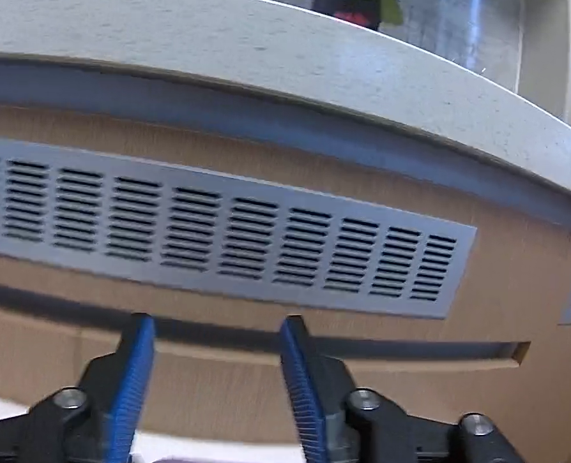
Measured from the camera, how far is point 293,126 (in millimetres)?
242

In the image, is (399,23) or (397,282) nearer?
(397,282)

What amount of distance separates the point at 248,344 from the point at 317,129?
0.535 ft

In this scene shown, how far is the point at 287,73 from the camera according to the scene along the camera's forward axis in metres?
0.208

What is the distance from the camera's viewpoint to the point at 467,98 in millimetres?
238

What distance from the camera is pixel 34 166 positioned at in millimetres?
209

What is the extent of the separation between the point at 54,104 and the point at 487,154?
29.4cm

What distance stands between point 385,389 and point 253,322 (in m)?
0.145

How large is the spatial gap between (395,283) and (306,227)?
8.7 cm

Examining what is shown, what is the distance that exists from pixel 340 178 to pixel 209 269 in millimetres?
105

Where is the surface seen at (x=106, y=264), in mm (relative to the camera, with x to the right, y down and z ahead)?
(-116, 22, 237)

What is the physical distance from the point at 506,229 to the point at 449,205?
74mm

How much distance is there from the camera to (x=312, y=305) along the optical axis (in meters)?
0.280

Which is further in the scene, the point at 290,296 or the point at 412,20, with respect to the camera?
the point at 412,20

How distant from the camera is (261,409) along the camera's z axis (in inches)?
11.79

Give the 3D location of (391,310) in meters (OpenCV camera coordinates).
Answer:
(0.085, 0.061, 0.298)

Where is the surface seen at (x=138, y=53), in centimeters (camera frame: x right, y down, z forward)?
(-7.6, -9.7, 18.5)

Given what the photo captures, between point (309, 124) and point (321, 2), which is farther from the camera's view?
point (321, 2)

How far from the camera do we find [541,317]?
1.167 ft

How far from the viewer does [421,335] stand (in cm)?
31.4

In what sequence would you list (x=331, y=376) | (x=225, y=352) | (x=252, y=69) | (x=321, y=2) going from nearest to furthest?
(x=331, y=376)
(x=252, y=69)
(x=225, y=352)
(x=321, y=2)

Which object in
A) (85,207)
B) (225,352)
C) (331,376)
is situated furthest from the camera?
(225,352)

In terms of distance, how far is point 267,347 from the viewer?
0.293 meters
